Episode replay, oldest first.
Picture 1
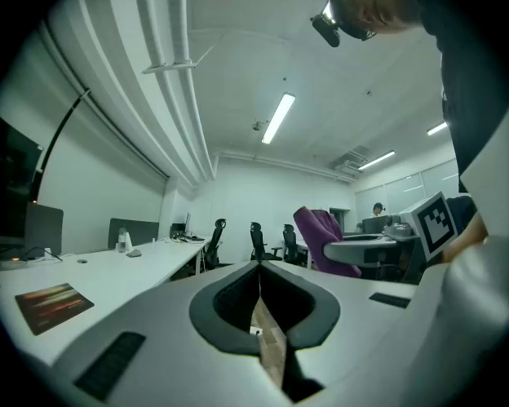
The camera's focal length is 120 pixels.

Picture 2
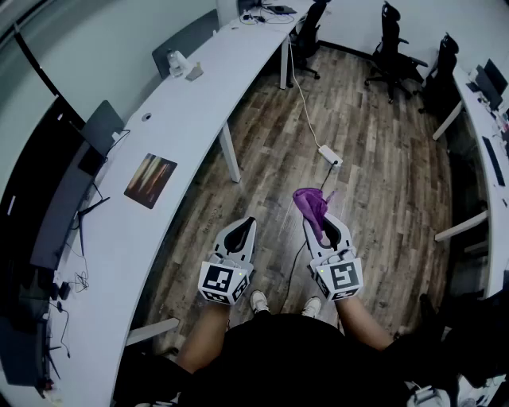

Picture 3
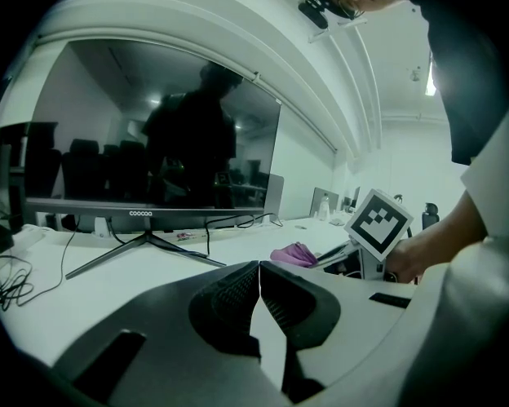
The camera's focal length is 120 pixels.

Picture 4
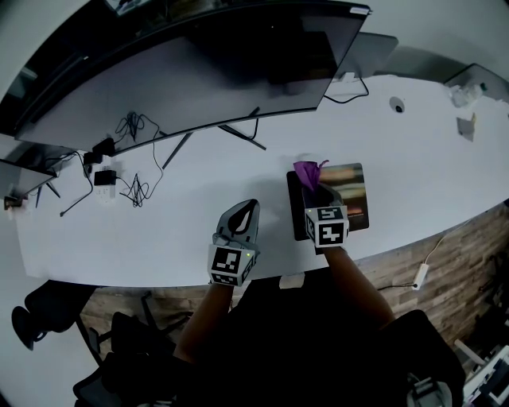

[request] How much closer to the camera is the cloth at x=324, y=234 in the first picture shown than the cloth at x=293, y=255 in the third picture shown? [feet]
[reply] 0.2
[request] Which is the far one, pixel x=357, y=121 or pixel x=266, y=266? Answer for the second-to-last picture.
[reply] pixel x=357, y=121
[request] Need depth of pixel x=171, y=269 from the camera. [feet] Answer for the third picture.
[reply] 0.7
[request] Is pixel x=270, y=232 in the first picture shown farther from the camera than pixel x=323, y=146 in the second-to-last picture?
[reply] yes
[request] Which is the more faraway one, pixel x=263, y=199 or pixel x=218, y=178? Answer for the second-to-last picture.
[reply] pixel x=263, y=199
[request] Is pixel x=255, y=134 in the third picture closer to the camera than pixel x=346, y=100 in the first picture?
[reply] yes
